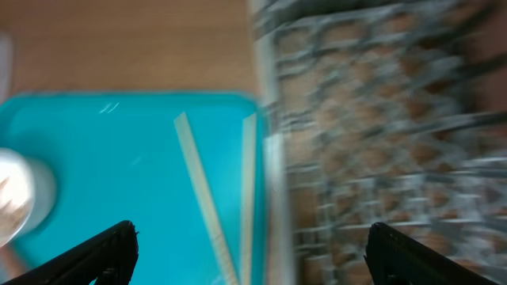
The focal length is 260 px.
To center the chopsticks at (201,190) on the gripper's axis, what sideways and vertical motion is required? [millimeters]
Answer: Left 66 mm, down 127 mm.
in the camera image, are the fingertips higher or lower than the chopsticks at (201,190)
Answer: Lower.
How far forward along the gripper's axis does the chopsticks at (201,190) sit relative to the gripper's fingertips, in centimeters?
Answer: 20.7 cm.
